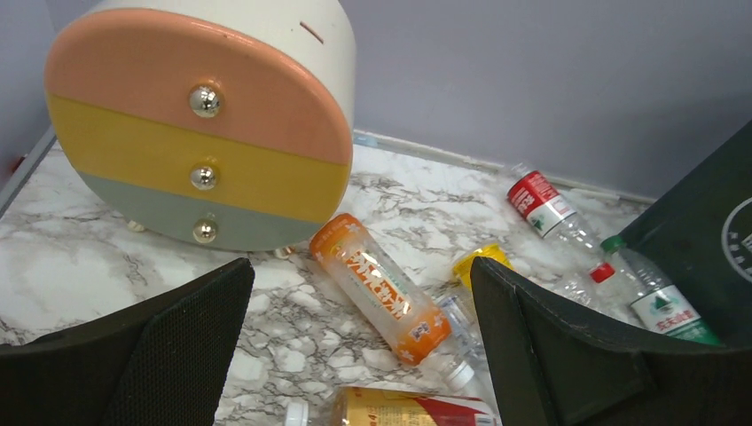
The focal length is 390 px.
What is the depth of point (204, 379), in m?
0.107
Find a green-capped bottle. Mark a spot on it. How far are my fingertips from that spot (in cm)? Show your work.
Where the fingertips would meet: at (360, 265), depth ~ 14.9 cm
Green-capped bottle: at (669, 317), depth ~ 52.5 cm
Ahead = object depth - fingertip depth = 52.5 - 14.9 = 37.6 cm
Right of the fingertips ~ 40.8 cm
Down from the fingertips ~ 11.9 cm
Distance = sqrt(ahead**2 + right**2 + down**2) = sqrt(37.6**2 + 40.8**2 + 11.9**2) = 56.7 cm
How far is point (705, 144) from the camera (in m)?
0.702
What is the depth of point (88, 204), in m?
0.406
